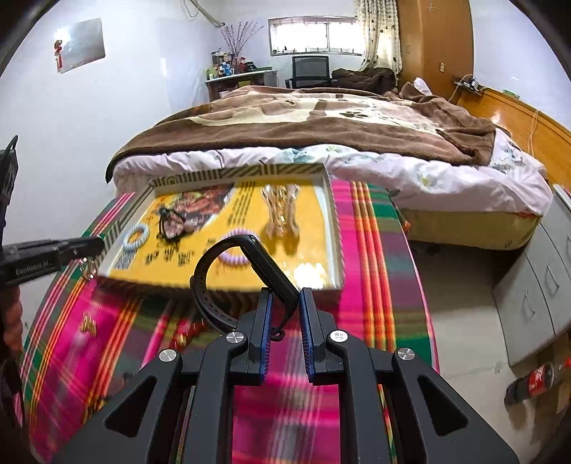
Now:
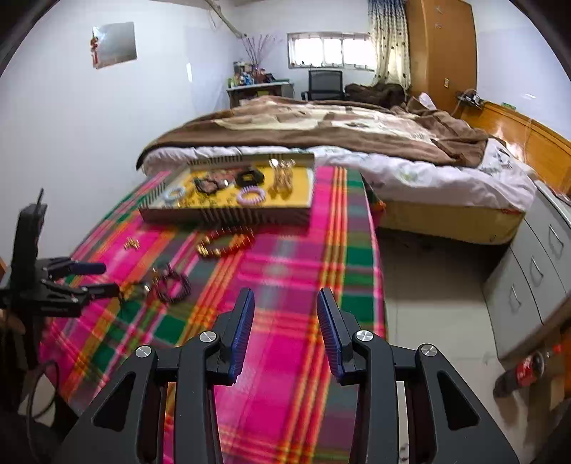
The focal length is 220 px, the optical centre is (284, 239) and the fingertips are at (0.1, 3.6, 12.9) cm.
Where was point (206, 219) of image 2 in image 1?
[175, 294]
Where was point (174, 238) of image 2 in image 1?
[137, 324]
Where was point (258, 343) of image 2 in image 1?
out of view
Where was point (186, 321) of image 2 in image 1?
out of view
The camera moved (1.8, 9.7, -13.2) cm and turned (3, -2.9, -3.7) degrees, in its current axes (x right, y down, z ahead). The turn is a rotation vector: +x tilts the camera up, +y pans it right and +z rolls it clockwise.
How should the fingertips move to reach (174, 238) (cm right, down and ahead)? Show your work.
Match in image 1: (137, 324)
Lens distortion: too large to triangulate
Estimated depth ≈ 32.7 cm
Right of the camera ≈ -17.9 cm
Down from the camera ≈ -0.2 cm
Offset = (right, down, depth) - fingertips = (-17.9, -0.2, 32.7) - (0.1, 3.6, 12.9) = (-18.0, -3.8, 19.8) cm
Between the fingers? no
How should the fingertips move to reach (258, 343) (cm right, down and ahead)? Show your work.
Match in image 1: out of view, so can't triangulate
Estimated depth ≈ 19.5 cm
Right of the camera ≈ -2.5 cm
Down from the camera ≈ 10.0 cm
Offset = (right, down, depth) - fingertips = (-2.5, 10.0, 19.5) - (0.1, 3.6, 12.9) = (-2.6, 6.4, 6.6) cm
Between the fingers? no
